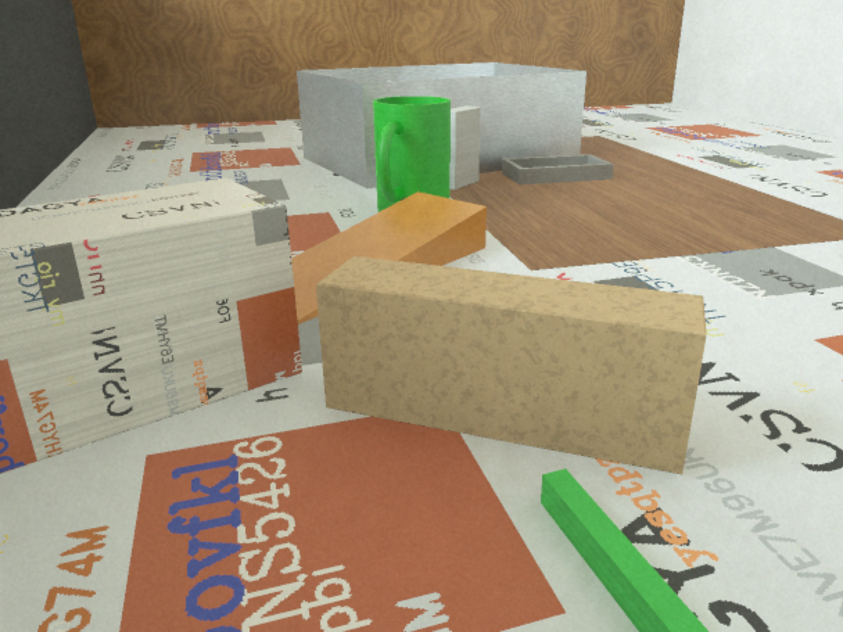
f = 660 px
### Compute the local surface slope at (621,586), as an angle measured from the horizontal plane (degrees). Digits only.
90

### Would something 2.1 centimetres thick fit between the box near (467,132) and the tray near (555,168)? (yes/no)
Yes.

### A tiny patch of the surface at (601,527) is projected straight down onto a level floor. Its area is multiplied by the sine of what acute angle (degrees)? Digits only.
90

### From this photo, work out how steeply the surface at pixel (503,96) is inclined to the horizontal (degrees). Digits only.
90

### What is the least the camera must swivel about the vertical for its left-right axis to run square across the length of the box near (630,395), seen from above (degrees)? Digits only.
70

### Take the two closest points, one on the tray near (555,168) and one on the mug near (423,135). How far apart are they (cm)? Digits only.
10.9

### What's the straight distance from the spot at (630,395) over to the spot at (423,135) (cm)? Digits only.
35.7

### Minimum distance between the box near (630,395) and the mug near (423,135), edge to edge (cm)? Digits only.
23.4

